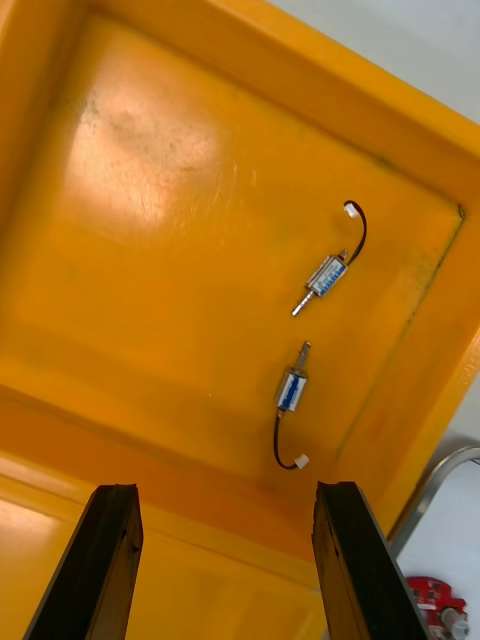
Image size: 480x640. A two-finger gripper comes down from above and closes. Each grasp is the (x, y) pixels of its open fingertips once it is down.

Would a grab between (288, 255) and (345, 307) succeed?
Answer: Yes

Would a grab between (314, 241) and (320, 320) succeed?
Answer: No

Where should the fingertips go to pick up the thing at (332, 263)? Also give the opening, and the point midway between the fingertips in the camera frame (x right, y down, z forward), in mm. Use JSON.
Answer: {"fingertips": [[302, 263], [337, 293]], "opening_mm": 35, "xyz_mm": [67, -24, 293]}

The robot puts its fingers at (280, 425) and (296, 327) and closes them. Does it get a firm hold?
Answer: Yes

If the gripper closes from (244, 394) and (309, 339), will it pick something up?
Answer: No

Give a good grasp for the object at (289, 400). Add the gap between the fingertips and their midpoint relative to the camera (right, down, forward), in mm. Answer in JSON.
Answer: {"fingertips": [[268, 370], [313, 384]], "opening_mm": 38, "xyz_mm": [47, 52, 304]}

